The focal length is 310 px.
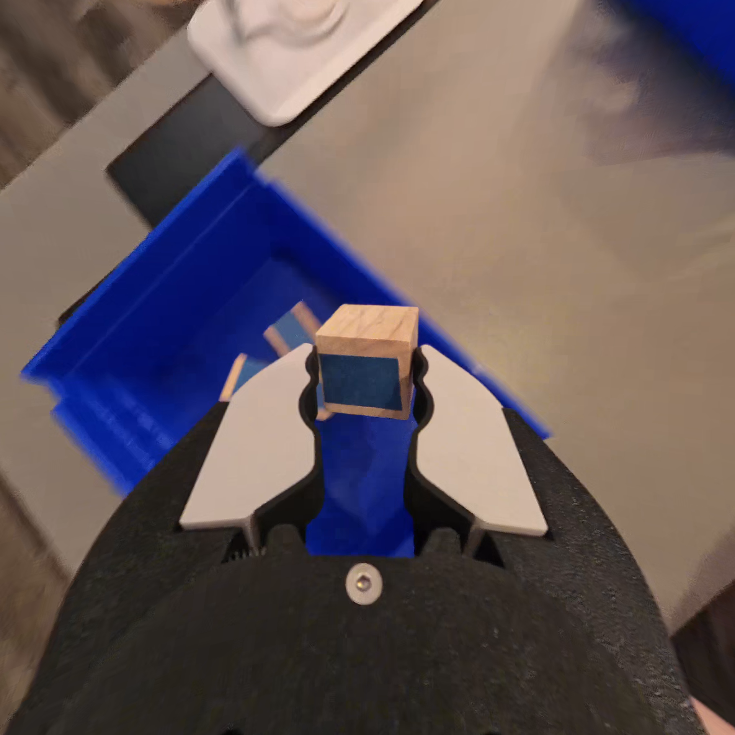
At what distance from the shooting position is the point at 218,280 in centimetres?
28.0

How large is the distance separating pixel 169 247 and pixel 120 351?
0.099m

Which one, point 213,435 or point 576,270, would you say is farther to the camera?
point 576,270

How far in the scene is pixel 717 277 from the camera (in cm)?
28.0

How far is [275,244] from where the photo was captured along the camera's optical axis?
30.3 centimetres

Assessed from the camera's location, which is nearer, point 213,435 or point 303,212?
point 213,435

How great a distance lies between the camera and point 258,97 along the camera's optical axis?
1.049 feet

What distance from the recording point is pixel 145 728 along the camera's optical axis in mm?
36

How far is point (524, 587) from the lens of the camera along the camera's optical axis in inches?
1.95

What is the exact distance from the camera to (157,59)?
33.6 cm

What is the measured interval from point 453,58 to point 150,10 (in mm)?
1647

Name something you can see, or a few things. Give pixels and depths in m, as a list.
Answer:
- blue bin (167, 318): 0.266 m
- small wooden cube (368, 360): 0.124 m
- grey table (556, 278): 0.291 m

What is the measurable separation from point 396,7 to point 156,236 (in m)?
0.345

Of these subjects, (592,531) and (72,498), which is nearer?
(592,531)

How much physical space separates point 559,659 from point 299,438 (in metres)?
0.063

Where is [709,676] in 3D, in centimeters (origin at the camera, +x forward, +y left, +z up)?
(29.2, -32.3, -29.3)

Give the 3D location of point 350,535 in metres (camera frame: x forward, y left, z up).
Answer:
(0.284, 0.016, -0.155)

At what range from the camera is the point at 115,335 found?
0.781 feet
